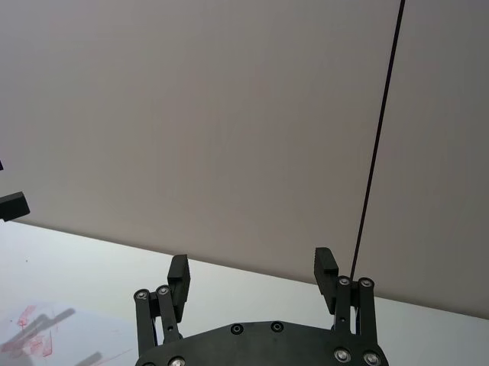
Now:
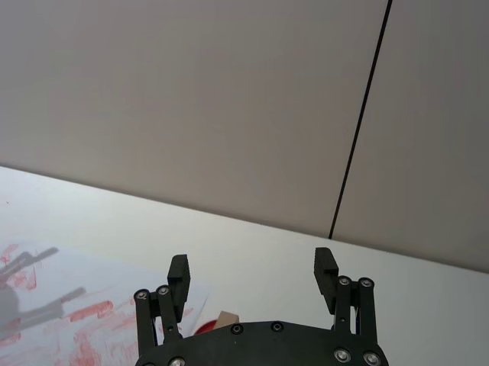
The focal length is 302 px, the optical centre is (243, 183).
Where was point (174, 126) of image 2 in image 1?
[189, 182]
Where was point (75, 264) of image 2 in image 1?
[91, 327]
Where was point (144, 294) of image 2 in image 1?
on the gripper
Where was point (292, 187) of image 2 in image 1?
[307, 240]
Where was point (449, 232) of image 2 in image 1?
[474, 283]
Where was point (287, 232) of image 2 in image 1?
[305, 285]
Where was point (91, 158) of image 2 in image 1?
[108, 214]
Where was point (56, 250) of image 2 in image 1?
[73, 311]
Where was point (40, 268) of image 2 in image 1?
[56, 332]
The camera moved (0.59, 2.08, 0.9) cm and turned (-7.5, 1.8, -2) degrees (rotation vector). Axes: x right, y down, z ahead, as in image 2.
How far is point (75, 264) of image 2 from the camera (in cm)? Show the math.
Same point in image 1: (91, 327)
Lens distortion: small
Without the rotation = (91, 327) rotated by (7.5, -1.8, 2) degrees = (83, 278)
Parallax in y = 278 - 264 = 14 px
Pixels from centre = 278 - 183 = 95 px
Depth = (focal length · move down - pixels from centre · move ahead) / parallax = (302 · 2.08 - 95 · 0.9) / 14 = (628.16 - 85.5) / 14 = 542.66 / 14 = 38.8 cm
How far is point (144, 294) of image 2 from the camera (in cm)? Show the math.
Same point in image 1: it moves with the camera, so can't triangulate
Depth ≈ 14.6 cm
